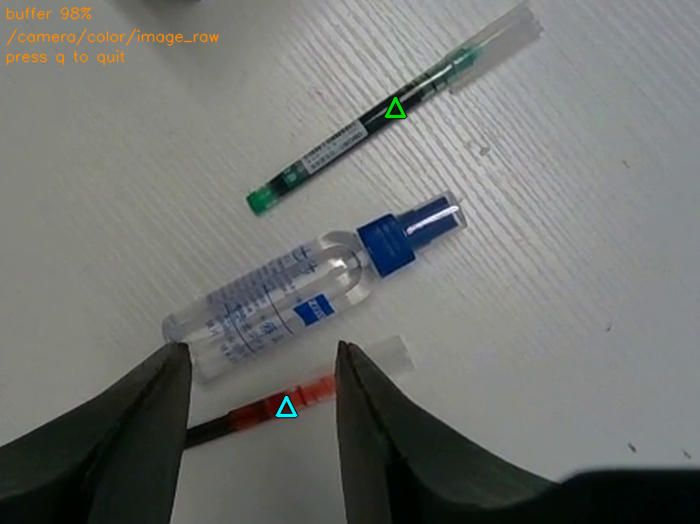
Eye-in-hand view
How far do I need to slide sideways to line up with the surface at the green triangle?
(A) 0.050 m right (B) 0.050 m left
A
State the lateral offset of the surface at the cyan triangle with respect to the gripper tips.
0.005 m right
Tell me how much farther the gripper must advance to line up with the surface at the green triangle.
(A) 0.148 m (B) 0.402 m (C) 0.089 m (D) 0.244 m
A
